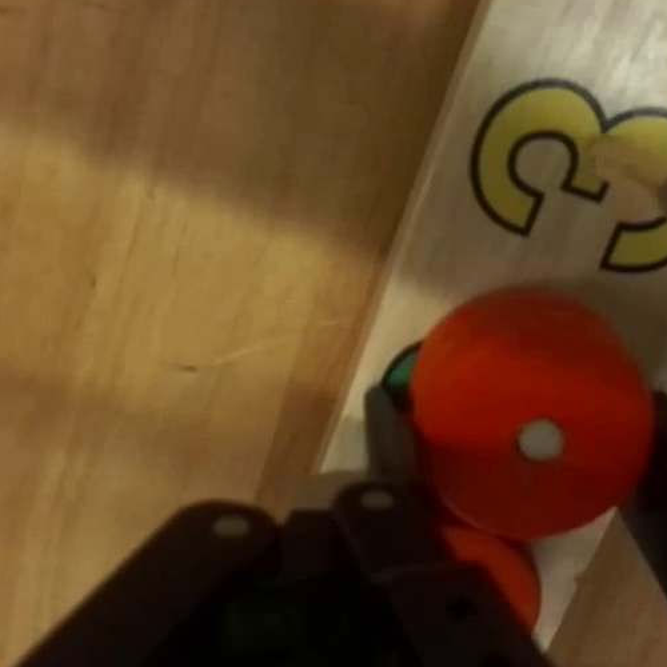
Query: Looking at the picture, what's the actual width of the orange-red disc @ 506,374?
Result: 3.5 cm
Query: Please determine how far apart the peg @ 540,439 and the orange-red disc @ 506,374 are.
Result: 1.2 cm
